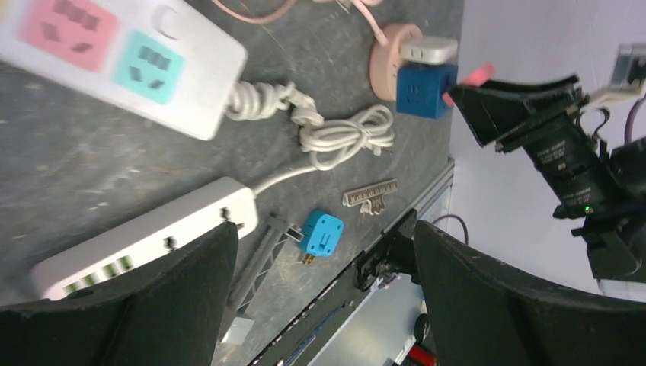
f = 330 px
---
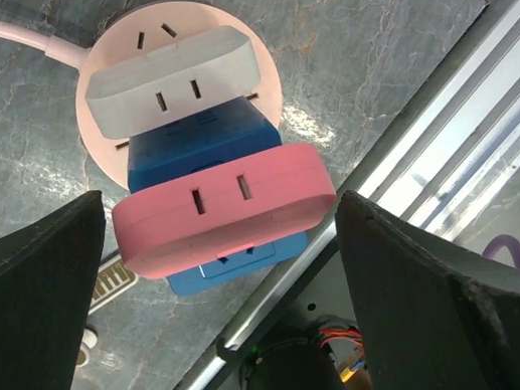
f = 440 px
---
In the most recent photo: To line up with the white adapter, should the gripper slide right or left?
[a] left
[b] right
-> [a] left
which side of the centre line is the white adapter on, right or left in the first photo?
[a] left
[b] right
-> [a] left
